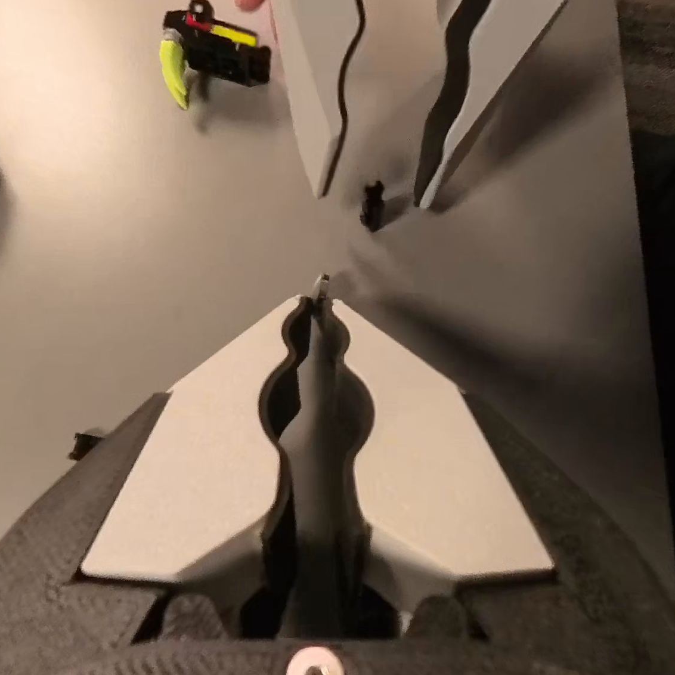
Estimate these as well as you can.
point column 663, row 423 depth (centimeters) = 23.5
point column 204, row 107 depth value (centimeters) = 18.6
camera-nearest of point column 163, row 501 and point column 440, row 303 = point column 163, row 501
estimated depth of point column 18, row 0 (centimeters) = 19.6
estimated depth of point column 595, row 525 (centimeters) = 7.1
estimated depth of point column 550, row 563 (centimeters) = 6.6
